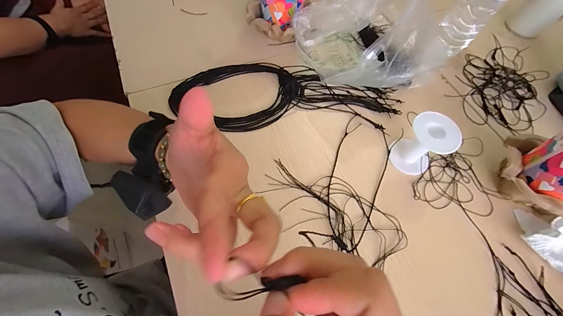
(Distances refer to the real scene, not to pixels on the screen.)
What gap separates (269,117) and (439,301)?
308 millimetres

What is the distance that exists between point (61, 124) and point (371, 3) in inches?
18.10

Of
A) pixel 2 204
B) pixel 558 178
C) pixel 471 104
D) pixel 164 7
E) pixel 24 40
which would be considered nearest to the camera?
pixel 2 204

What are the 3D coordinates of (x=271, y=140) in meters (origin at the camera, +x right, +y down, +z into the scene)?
(-0.014, -0.024, 0.353)

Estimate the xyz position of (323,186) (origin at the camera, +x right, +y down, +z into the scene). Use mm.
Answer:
(56, 37, 326)

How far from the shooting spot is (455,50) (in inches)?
18.03

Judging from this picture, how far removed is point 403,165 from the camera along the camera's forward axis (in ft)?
1.13

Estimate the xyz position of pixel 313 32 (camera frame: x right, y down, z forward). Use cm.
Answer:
(6.1, -23.6, 46.3)

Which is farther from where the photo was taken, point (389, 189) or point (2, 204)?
point (389, 189)

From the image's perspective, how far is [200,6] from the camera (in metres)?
0.48

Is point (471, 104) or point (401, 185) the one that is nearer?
point (401, 185)

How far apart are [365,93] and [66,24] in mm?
862

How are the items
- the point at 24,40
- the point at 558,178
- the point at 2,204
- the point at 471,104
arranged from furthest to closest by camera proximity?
the point at 24,40, the point at 471,104, the point at 558,178, the point at 2,204

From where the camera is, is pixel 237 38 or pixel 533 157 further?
pixel 237 38

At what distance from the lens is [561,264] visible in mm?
289

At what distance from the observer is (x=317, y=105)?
1.264 ft

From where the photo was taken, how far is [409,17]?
1.001ft

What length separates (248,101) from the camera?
379 mm

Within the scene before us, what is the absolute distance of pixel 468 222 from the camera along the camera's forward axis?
0.32m

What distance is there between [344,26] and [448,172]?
0.28 metres

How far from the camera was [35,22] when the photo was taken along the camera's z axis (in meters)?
0.62

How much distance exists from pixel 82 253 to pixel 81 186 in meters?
0.11

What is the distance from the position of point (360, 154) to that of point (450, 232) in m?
0.15
